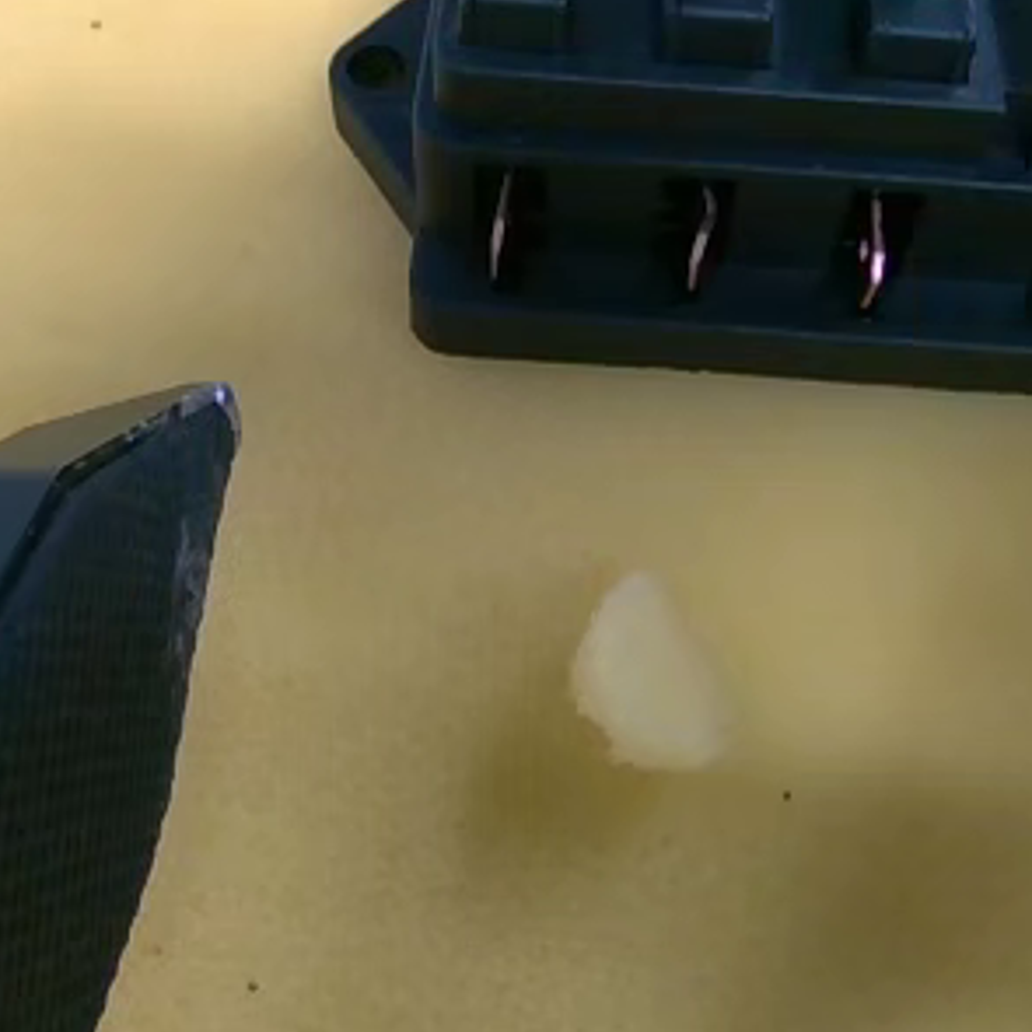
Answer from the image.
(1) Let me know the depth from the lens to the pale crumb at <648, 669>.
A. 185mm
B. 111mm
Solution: B.
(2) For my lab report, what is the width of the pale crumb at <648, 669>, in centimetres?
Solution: 1.1cm
